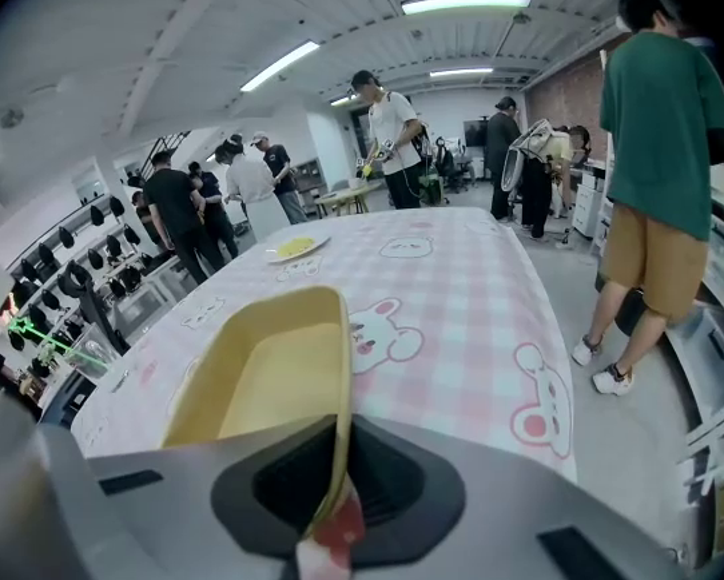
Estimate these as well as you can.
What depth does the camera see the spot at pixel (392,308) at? 23.5 centimetres
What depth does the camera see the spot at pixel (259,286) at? 36.5 centimetres
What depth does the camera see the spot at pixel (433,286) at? 25.2 centimetres
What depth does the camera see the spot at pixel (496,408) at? 12.0 centimetres
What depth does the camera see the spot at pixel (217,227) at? 288.2 centimetres
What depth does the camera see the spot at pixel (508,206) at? 256.0 centimetres
